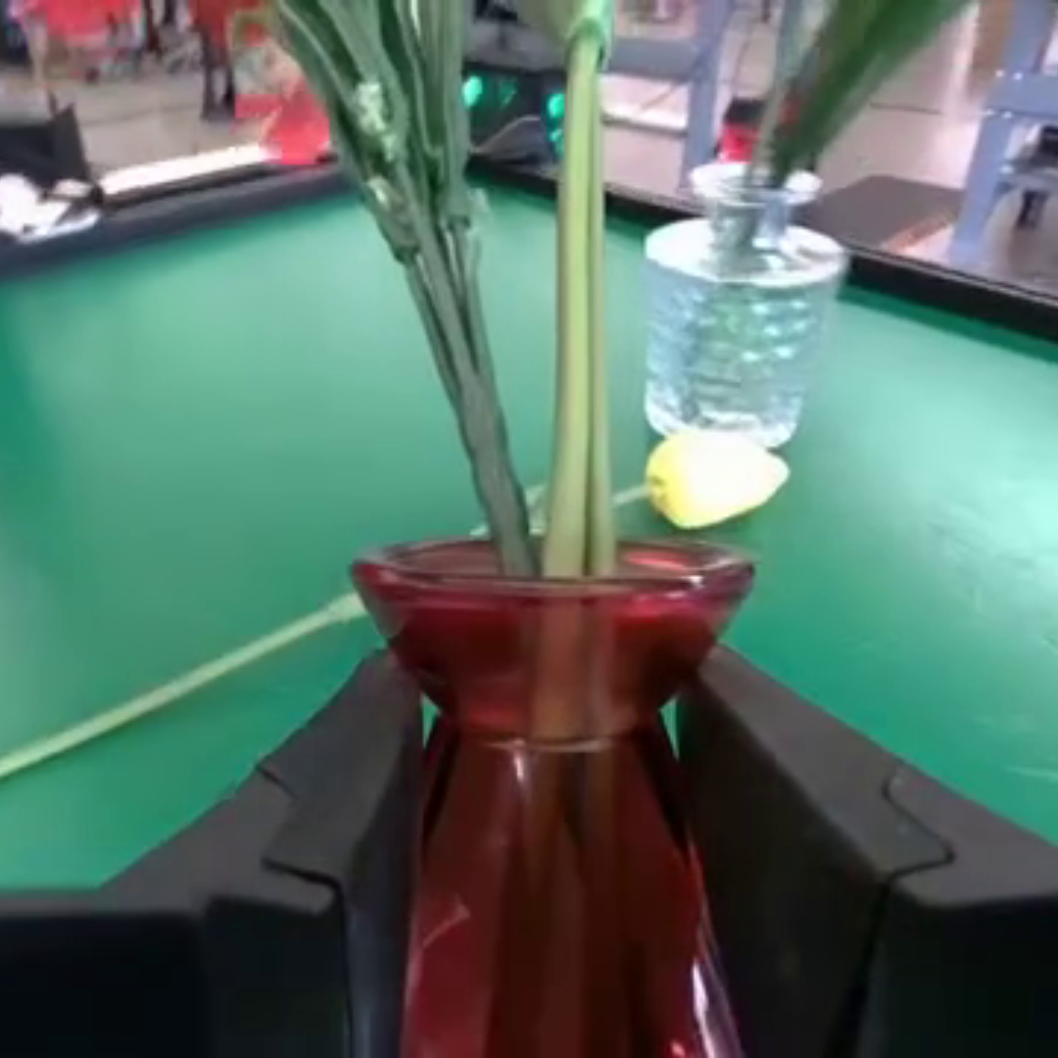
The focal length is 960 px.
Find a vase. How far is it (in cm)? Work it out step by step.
Position in the image: (747, 274)
Edge pixels: (650, 292), (831, 313)
Size in the image = sqrt((831 - 650)^2 + (313 - 292)^2) = 182 px
Actual size: about 6.8 cm
Distance from the camera = focal length * actual size / size in the image = 960 * 6.8 / 182 = 35.9 cm
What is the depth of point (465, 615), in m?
0.089
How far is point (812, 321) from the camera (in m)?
0.360
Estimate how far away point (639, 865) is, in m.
0.090
